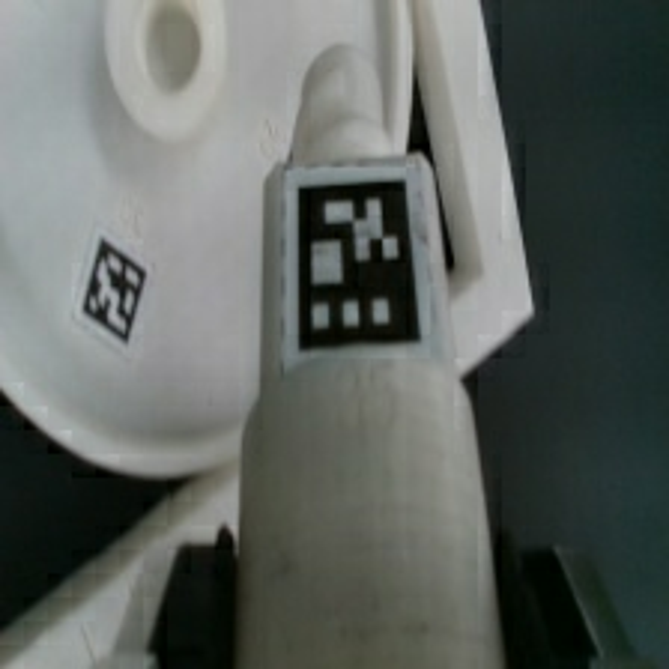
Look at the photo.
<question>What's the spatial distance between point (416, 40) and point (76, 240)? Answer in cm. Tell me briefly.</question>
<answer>Approximately 15.4 centimetres.</answer>
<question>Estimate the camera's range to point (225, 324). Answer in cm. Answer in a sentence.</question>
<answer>Its depth is about 21.3 centimetres.</answer>
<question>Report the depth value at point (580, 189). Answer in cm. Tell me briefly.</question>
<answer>Estimated at 25.2 centimetres.</answer>
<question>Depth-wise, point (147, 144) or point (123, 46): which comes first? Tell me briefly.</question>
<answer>Should be point (123, 46).</answer>
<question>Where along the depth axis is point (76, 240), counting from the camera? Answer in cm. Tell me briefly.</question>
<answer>Estimated at 19.8 centimetres.</answer>
